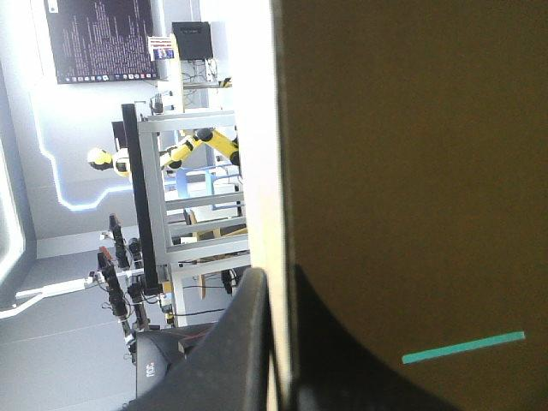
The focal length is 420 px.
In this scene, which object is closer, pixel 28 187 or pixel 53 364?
pixel 53 364

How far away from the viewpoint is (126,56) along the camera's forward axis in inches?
219.27

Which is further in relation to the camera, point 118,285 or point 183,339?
point 118,285

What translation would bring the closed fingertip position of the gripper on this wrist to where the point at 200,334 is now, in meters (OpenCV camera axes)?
(-0.248, 0.500, 1.385)

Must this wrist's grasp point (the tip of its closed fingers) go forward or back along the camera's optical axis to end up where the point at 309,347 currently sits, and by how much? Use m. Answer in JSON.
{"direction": "back", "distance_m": 0.044}

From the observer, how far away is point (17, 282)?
518.1 cm

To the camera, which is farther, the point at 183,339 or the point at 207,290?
the point at 207,290

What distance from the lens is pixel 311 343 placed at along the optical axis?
0.253 ft

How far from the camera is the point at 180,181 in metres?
5.130

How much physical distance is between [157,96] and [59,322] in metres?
2.973

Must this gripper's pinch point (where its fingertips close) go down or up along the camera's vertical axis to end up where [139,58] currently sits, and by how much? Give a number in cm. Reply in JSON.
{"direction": "up", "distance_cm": 169.6}

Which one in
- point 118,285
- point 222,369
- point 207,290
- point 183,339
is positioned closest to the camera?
point 222,369

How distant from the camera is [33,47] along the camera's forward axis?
17.139ft

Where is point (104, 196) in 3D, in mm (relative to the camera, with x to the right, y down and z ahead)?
(-2296, 168, 5900)

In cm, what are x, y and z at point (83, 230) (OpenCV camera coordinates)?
(-260.5, 64.7, 593.9)

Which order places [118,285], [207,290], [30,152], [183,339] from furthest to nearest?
1. [30,152]
2. [207,290]
3. [118,285]
4. [183,339]

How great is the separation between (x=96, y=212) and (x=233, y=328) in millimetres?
6322

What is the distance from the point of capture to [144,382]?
4.355 feet

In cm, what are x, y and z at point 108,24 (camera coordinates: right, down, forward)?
(-205.9, -203.6, 542.6)

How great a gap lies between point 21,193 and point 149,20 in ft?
9.105

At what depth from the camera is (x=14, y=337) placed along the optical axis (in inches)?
176.31

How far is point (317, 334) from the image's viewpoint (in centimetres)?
8.0

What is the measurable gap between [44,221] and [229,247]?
15.655 feet

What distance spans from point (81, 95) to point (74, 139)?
0.592 m

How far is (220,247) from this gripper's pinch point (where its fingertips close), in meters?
1.842

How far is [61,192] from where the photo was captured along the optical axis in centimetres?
572.0

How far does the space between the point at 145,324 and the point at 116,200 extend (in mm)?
4400
